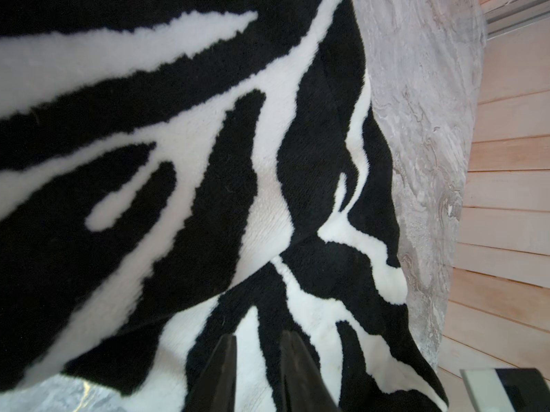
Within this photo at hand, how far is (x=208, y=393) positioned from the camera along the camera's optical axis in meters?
0.061

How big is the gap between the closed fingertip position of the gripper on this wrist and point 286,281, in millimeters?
64

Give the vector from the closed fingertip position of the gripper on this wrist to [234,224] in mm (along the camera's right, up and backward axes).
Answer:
(-17, 41, -31)

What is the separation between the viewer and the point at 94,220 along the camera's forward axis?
8.9 cm

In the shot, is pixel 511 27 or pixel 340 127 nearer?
pixel 340 127

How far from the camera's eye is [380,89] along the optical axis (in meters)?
0.229

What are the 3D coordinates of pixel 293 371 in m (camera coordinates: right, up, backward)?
(0.006, -0.048, -0.072)

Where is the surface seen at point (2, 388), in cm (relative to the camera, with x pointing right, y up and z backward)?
(-9.9, -6.2, -7.7)

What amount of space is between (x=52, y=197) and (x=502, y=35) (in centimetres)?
70.1

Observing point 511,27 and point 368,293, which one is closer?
point 368,293

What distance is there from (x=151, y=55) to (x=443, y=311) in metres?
0.550

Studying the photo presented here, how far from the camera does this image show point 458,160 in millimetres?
400

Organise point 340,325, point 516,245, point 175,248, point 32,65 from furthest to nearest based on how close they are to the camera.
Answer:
point 516,245
point 340,325
point 175,248
point 32,65

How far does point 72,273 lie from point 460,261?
607mm

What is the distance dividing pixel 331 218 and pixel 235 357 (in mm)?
115

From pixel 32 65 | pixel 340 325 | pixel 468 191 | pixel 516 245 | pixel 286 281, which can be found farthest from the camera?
pixel 468 191

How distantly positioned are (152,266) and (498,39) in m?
0.682

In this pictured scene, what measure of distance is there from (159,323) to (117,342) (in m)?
0.018

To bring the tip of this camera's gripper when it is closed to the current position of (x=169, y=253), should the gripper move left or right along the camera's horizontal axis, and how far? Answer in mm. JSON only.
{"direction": "left", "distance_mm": 44}

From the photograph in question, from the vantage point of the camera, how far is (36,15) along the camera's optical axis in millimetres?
73

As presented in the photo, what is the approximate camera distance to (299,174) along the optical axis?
0.150 m

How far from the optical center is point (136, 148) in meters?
0.096

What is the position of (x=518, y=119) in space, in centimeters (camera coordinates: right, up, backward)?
(43.6, 14.7, -44.6)

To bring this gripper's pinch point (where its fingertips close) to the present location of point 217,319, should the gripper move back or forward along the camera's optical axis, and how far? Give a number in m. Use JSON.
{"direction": "forward", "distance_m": 0.034}

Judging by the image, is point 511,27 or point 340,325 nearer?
point 340,325

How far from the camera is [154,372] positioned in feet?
0.358

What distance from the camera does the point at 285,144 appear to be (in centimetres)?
14.4
